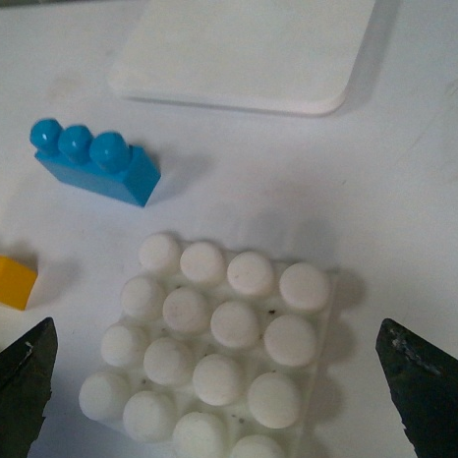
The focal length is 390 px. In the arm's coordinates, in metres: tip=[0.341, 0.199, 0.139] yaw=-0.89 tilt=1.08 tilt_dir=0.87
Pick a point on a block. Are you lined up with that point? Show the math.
Block: at (100, 164)
Going straight down, the gripper lands at: (269, 395)
Gap right in the picture ≈ -0.094 m
Gap up in the picture ≈ 0.148 m
Picture right, in the arm's axes = (cos(yaw), sin(yaw)) = (cos(-0.89), sin(-0.89)) = (0.629, -0.777)
Picture up, in the arm's axes = (-sin(yaw), cos(yaw)) = (0.777, 0.629)
Move = gap right × picture right + gap up × picture up = -0.094 × (0.629, -0.777) + 0.148 × (0.777, 0.629) = (0.056, 0.166) m
New position = tip + move = (0.341, 0.199) + (0.056, 0.166) = (0.397, 0.365) m
Distance to move = √(0.056² + 0.166²) = 0.175 m
Lined up (within 0.02 m)? 0.175 ≥ 0.02, so no
